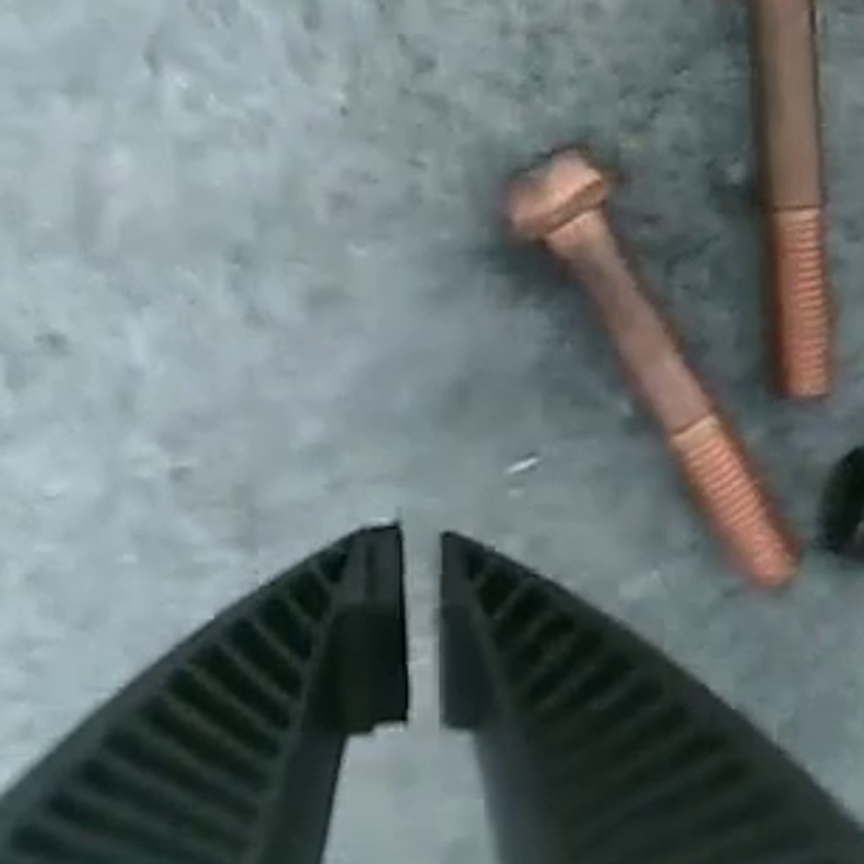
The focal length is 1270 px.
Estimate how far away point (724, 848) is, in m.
0.086
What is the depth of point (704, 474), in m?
0.194
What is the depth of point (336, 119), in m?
0.198
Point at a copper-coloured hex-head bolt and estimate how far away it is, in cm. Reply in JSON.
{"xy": [555, 201], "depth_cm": 18.5}
